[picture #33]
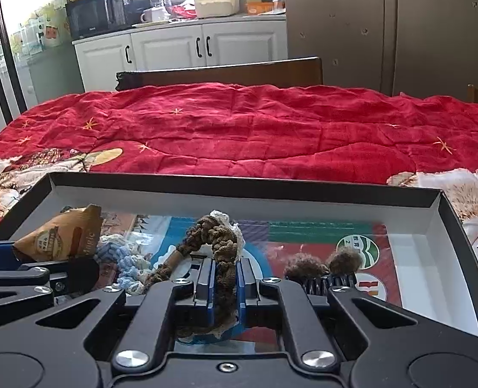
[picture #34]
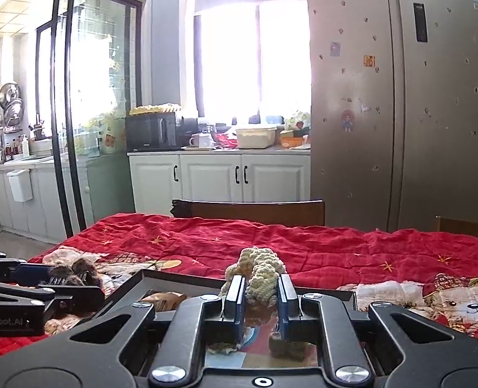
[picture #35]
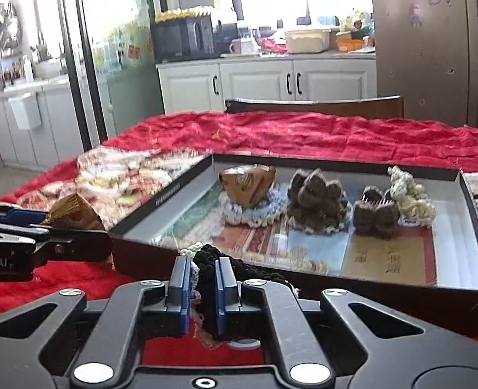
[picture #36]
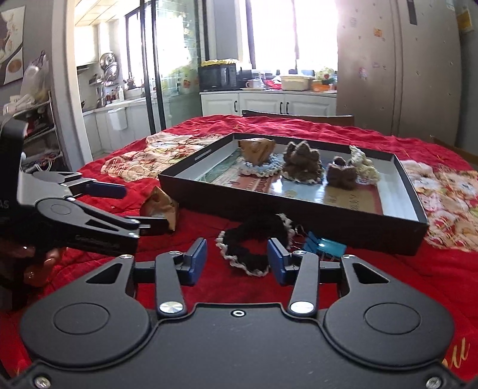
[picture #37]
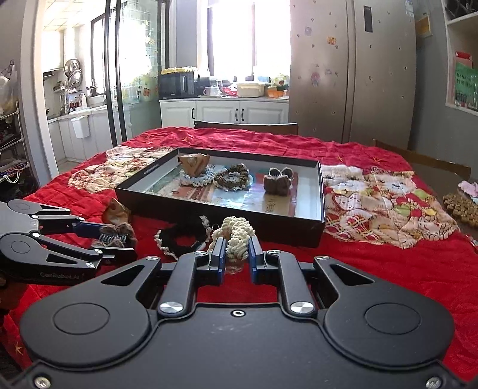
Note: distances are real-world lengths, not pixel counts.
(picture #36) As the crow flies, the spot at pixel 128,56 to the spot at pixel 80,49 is 938 mm.
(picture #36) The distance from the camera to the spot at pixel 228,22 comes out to 2006 mm.
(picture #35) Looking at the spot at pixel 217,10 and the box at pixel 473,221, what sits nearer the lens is the box at pixel 473,221.
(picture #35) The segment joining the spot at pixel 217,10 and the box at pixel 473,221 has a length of 2380 mm.
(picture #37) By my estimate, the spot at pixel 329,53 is 1168 mm from the camera.
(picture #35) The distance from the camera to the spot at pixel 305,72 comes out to 1853 mm.
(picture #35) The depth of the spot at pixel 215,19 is 1990 mm.
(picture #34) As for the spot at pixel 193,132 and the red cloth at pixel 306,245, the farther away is the spot at pixel 193,132.
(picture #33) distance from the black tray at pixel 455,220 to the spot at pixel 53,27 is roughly 2306 mm
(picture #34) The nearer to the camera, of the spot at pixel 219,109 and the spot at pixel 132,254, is the spot at pixel 132,254.
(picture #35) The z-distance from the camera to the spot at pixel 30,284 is 310 mm.
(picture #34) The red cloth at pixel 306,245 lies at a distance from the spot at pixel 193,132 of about 1833 mm.
